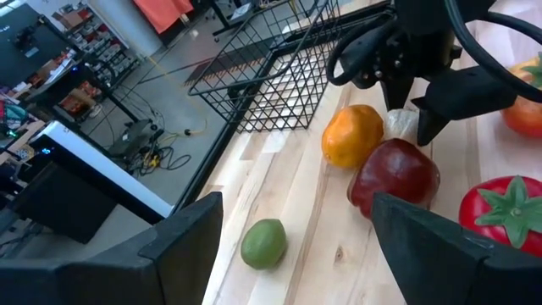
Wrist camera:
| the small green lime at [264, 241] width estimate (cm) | 4.7 |
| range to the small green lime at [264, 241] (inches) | 12.0 |
